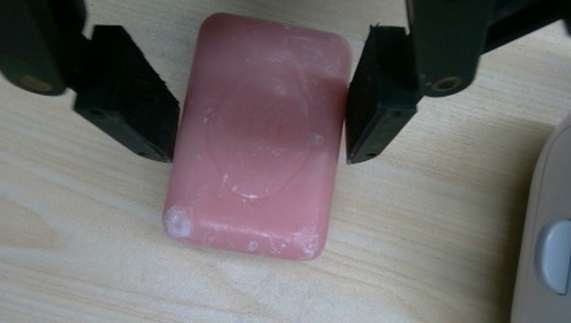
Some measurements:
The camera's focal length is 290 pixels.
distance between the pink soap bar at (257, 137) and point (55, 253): 10 cm
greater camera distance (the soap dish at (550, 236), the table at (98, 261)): the table
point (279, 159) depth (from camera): 8 cm
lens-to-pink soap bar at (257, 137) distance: 8 cm
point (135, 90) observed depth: 7 cm
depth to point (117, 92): 7 cm
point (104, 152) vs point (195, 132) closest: point (195, 132)
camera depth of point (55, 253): 11 cm
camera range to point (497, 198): 12 cm
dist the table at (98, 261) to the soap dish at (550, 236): 16 cm
